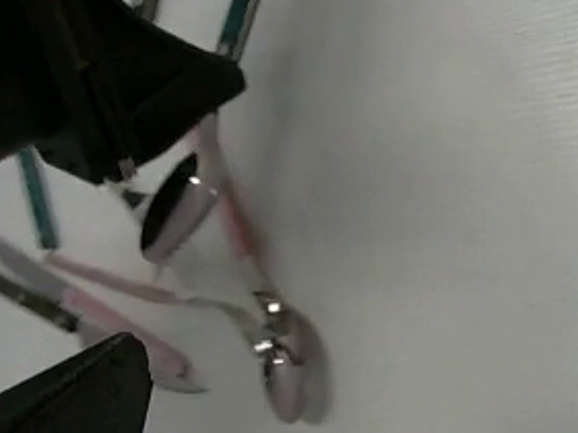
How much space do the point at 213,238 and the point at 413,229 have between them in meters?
0.136

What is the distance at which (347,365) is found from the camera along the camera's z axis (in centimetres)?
42.7

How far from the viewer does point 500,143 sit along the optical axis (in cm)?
37.2

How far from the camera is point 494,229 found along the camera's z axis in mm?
374

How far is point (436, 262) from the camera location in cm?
39.3

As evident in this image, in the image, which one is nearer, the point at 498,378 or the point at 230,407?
the point at 498,378

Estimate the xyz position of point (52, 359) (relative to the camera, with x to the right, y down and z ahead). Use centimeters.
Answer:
(-16.2, 10.1, 58.3)

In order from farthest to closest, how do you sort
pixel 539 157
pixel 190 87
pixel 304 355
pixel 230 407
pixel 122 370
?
pixel 230 407 > pixel 304 355 > pixel 190 87 > pixel 539 157 > pixel 122 370

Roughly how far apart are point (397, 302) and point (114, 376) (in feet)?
0.938

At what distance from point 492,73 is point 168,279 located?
241mm

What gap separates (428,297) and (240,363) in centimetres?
13.2

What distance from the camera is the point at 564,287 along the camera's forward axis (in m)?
0.351

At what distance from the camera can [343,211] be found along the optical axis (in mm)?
428

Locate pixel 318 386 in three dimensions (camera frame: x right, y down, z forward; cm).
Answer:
(1.7, 9.3, 43.8)

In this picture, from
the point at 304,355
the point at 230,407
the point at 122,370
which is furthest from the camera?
the point at 230,407

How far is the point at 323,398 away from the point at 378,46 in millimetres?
189

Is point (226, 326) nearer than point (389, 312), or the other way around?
point (389, 312)

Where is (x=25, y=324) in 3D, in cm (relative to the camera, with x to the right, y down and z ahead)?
(-18.6, 7.8, 60.3)

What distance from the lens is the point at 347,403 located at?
42.7 centimetres

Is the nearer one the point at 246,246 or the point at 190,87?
the point at 190,87

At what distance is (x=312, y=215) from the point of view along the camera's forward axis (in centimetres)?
44.1

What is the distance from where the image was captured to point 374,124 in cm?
41.6

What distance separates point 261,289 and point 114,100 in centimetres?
16.2
